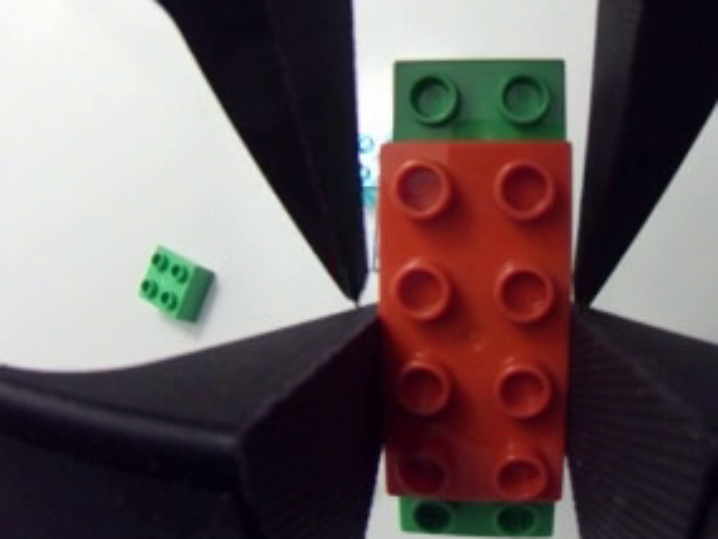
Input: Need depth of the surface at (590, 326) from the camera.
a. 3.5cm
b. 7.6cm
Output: b
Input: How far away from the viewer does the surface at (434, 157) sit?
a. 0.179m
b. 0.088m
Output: b
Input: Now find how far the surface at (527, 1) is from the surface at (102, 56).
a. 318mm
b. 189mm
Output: a
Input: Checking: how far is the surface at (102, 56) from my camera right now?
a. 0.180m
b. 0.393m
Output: b
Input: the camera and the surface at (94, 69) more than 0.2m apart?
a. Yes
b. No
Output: a
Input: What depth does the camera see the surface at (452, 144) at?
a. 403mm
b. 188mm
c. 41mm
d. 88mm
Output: d
